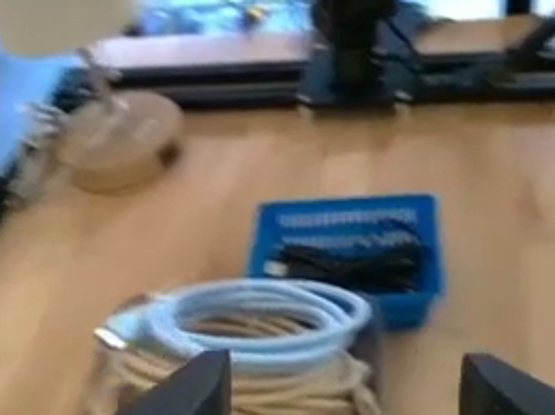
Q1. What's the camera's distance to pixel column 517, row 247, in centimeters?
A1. 60.5

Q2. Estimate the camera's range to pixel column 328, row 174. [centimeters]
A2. 71.4

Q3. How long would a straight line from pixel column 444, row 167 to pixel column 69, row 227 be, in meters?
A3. 0.386

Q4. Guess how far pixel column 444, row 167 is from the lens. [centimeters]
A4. 69.6

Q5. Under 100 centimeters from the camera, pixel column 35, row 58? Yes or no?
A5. yes

